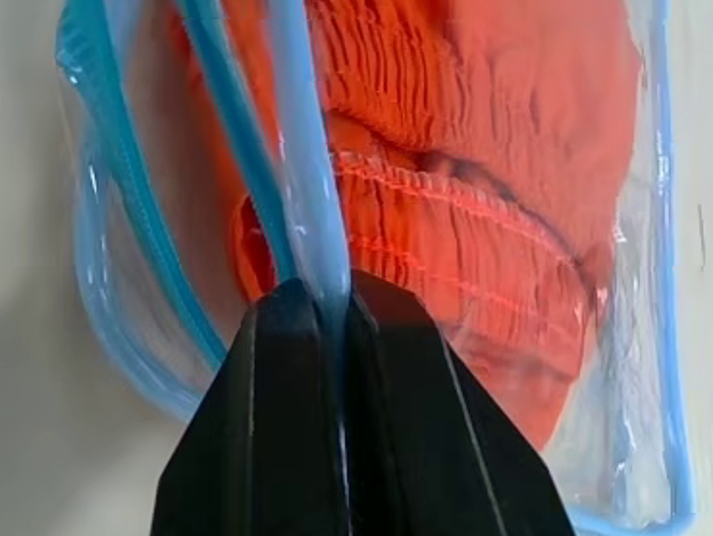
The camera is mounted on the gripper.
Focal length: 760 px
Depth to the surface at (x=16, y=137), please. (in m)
0.129
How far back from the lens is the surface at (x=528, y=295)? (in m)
0.156
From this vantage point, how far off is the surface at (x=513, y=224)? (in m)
0.154
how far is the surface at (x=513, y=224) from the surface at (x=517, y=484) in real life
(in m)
0.093
